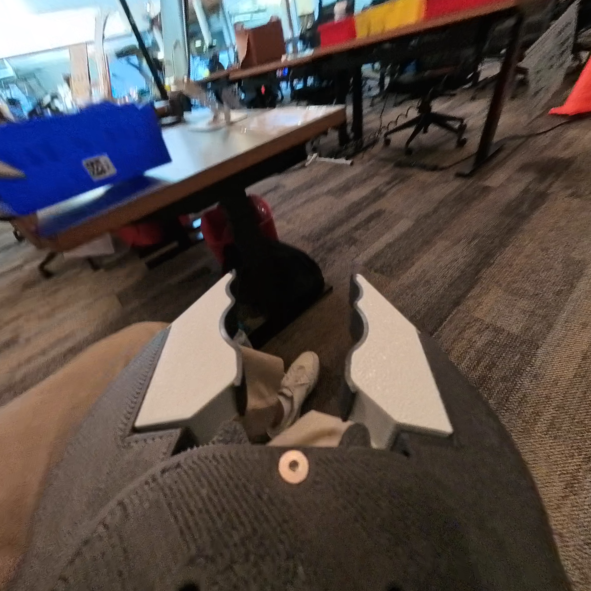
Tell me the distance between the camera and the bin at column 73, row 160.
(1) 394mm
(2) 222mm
1

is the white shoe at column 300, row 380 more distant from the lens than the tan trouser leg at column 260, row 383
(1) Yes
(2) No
1

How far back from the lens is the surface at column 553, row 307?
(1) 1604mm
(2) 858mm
2

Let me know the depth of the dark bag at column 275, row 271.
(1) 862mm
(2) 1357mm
1

